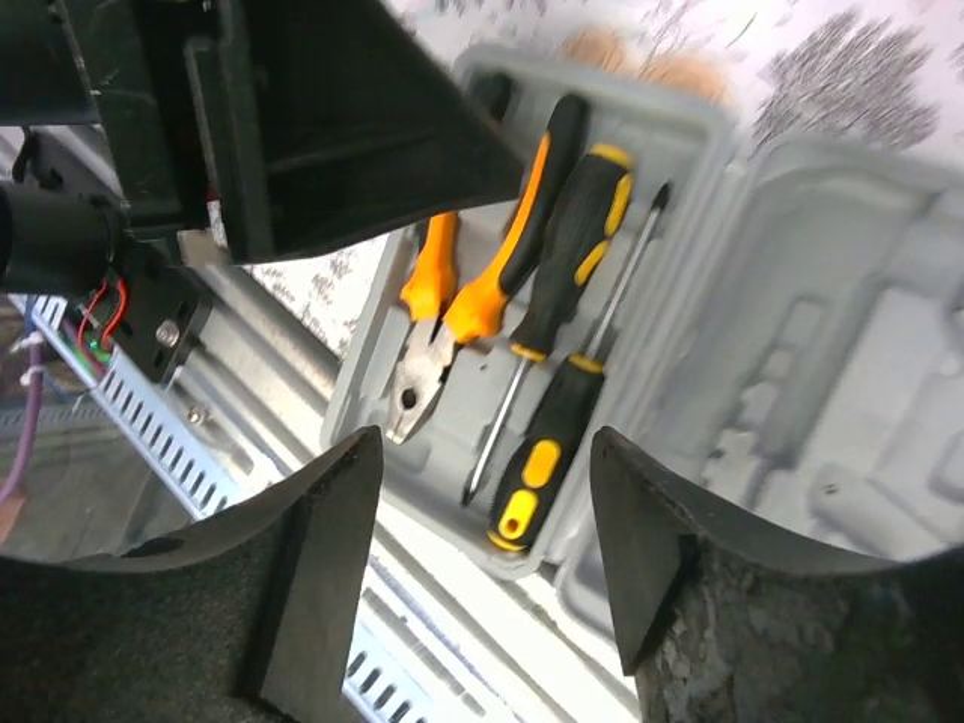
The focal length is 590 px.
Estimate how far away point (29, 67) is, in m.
0.104
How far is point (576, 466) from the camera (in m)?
0.230
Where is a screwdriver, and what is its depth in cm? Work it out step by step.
Location: (530, 485)
Edge pixels: (501, 547), (667, 182)
Span in the image = √((667 - 501)² + (547 - 182)²) = 401 px
Physical span ≈ 16.0 cm
Depth = focal length · physical span / span in the image = 590 · 16.0 / 401 = 23.5 cm
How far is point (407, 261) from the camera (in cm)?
26.7
